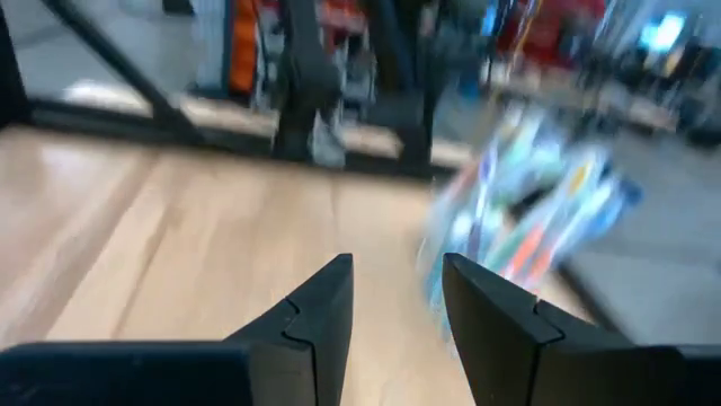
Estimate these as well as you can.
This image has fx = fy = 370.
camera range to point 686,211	326.7 centimetres
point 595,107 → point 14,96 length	263.9 centimetres
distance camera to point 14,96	44.7 centimetres
